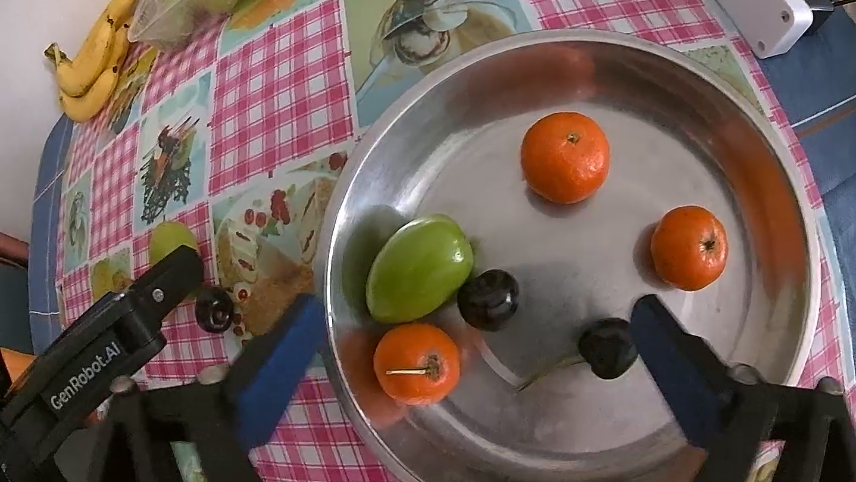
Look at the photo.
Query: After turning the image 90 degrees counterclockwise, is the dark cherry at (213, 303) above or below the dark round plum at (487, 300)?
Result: Below
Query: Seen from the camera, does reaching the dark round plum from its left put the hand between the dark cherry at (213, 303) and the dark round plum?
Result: Yes
